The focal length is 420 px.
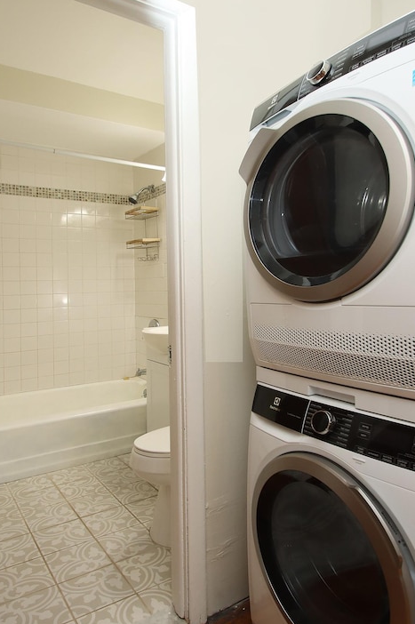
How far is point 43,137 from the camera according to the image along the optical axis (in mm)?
3212

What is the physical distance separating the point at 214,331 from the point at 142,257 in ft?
8.34

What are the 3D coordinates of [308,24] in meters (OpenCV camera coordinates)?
(0.41, -1.17, 1.66)

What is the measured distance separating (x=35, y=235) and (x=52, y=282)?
418 millimetres

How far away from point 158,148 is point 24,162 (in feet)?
3.69

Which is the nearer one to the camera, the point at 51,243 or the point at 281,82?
the point at 281,82

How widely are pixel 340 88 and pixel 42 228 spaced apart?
3124mm

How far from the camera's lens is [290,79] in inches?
64.0

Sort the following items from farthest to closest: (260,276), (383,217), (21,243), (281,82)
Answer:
1. (21,243)
2. (281,82)
3. (260,276)
4. (383,217)

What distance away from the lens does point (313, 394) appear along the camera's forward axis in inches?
46.0

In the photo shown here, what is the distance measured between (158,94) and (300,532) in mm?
2740

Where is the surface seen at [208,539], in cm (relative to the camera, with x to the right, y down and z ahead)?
(0, 80, 153)

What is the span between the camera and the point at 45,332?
12.0 ft

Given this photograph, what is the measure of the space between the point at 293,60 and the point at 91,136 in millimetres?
1958

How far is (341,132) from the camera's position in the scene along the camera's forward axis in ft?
3.25

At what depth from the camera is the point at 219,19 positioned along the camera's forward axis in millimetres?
1472

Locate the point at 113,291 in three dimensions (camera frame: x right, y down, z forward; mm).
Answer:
(-874, -202, 3965)

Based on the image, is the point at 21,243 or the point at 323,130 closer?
the point at 323,130

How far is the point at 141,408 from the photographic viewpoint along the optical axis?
10.3 feet

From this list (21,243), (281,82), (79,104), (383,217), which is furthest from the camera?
(21,243)

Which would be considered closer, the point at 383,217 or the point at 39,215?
the point at 383,217

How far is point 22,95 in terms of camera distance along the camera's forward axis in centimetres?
251

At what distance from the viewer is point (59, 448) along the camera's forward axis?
290 centimetres
